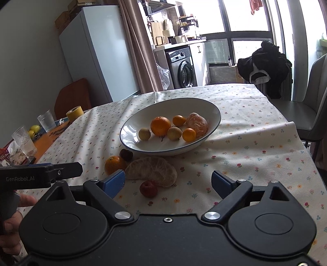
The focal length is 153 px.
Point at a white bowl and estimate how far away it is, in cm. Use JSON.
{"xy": [212, 108], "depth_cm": 31.0}
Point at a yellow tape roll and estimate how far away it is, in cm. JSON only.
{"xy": [75, 113], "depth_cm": 58.2}
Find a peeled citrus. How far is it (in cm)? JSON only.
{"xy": [197, 124], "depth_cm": 28.9}
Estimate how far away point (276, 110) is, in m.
0.304
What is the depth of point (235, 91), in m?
0.451
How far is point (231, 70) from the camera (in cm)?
237.0
